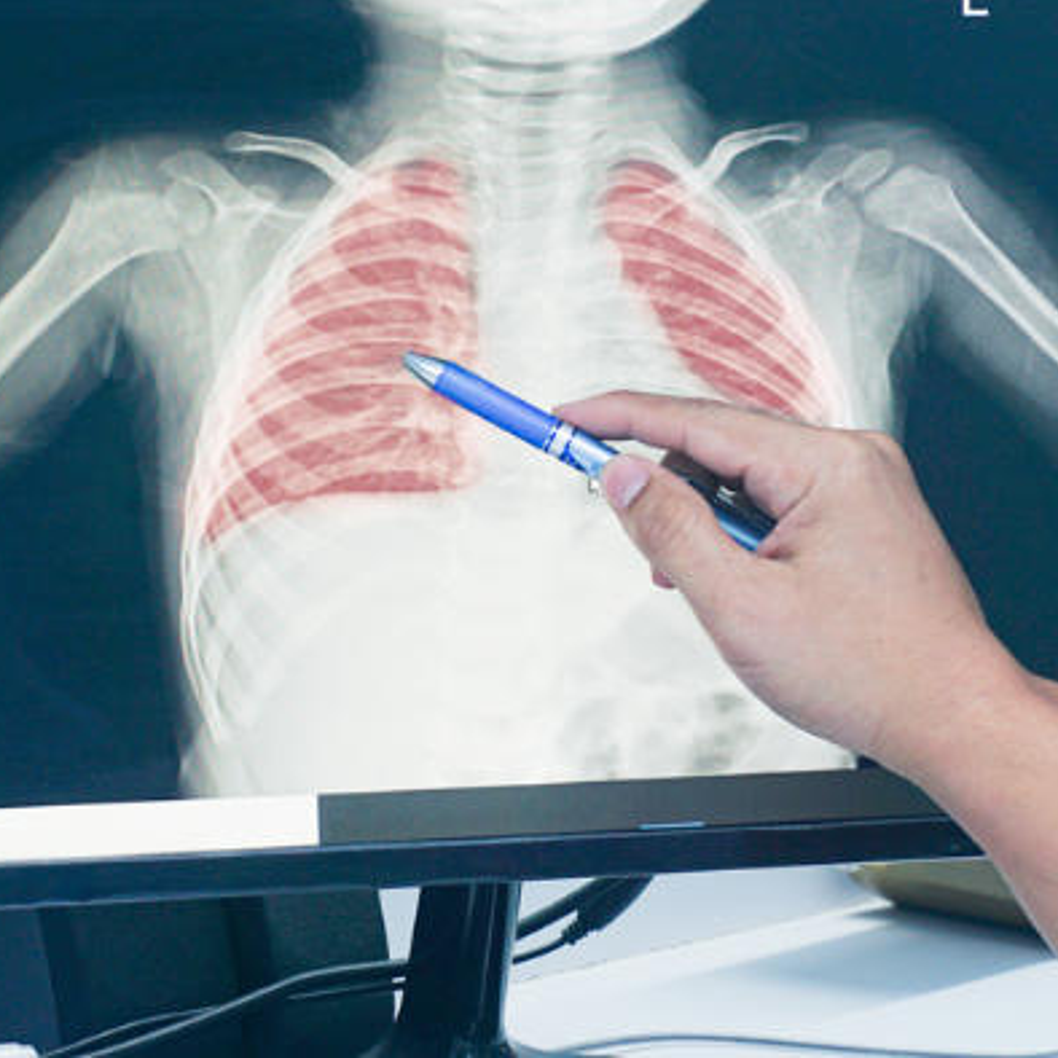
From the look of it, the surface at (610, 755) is one hundred six centimetres from the camera.
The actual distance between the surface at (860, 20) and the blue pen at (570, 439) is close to nineteen centimetres.
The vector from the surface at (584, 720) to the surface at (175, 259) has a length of twenty-one centimetres.
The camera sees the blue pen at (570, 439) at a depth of one hundred one centimetres.
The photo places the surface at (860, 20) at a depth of one hundred eight centimetres.
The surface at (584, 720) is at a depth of one hundred six centimetres.
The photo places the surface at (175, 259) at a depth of one hundred four centimetres.
